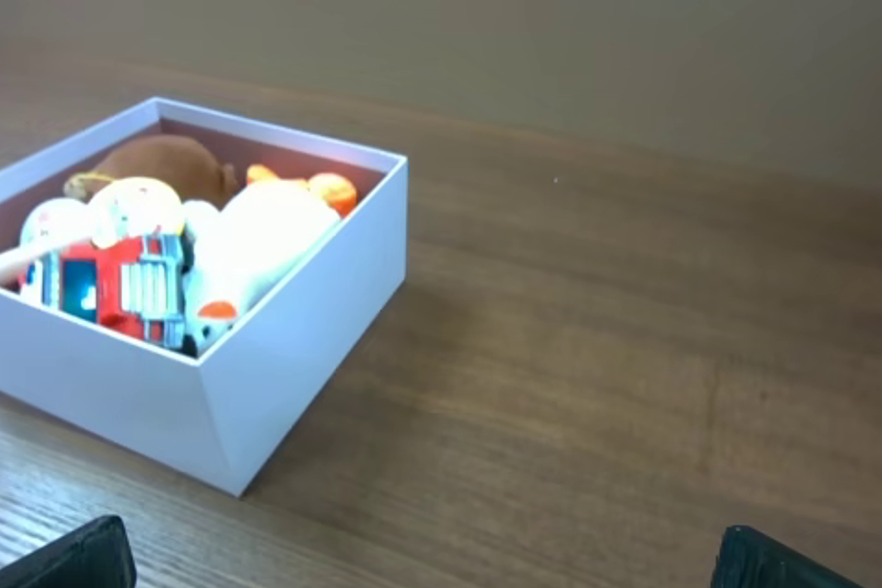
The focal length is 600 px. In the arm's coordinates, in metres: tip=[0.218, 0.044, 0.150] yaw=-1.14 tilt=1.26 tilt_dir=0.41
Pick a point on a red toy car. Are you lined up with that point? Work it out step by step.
Red toy car: at (113, 284)
Where the gripper would land if it went straight down: below the picture
Gap right in the picture ~ -0.141 m
Gap up in the picture ~ 0.165 m
Picture right, in the arm's axes = (cos(yaw), sin(yaw)) = (cos(-1.14), sin(-1.14)) = (0.418, -0.909)
Picture up, in the arm's axes = (-sin(yaw), cos(yaw)) = (0.909, 0.418)
Move = gap right * picture right + gap up * picture up = -0.141 * (0.418, -0.909) + 0.165 * (0.909, 0.418) = (0.091, 0.197) m
Goal = tip + move = (0.218, 0.044) + (0.091, 0.197) = (0.309, 0.241) m
Length of the move = sqrt(0.091**2 + 0.197**2) = 0.217 m
Lined up (within 0.02 m)? 0.217 >= 0.02, so no
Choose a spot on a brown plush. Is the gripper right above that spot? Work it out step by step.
Brown plush: at (166, 157)
Where the gripper would land if it went straight down: below the picture
Gap right in the picture ~ -0.157 m
Gap up in the picture ~ 0.286 m
Picture right, in the arm's axes = (cos(yaw), sin(yaw)) = (cos(-1.14), sin(-1.14)) = (0.418, -0.909)
Picture up, in the arm's axes = (-sin(yaw), cos(yaw)) = (0.909, 0.418)
Move = gap right * picture right + gap up * picture up = -0.157 * (0.418, -0.909) + 0.286 * (0.909, 0.418) = (0.194, 0.262) m
Goal = tip + move = (0.218, 0.044) + (0.194, 0.262) = (0.412, 0.306) m
Length of the move = sqrt(0.194**2 + 0.262**2) = 0.326 m
Lined up (within 0.02 m)? 0.326 >= 0.02, so no
